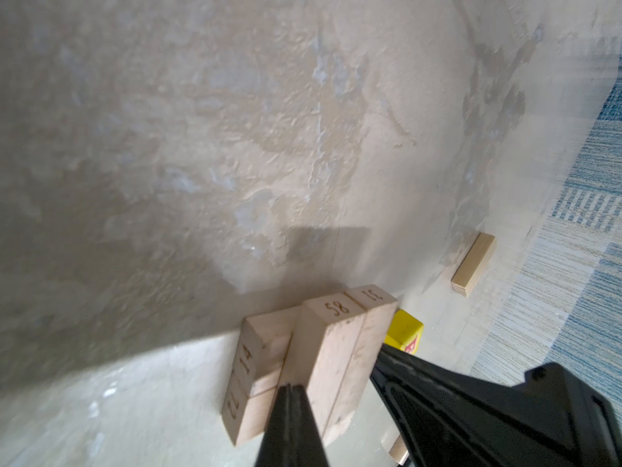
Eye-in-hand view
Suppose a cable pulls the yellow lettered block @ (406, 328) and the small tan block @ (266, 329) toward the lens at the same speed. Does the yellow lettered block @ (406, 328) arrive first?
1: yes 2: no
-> 2
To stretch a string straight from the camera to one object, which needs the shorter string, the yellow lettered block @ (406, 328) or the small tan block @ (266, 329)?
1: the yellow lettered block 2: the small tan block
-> 2
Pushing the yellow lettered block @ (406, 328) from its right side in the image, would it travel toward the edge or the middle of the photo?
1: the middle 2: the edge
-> 1
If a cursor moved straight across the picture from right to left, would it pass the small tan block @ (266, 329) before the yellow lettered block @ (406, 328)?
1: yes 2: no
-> 2
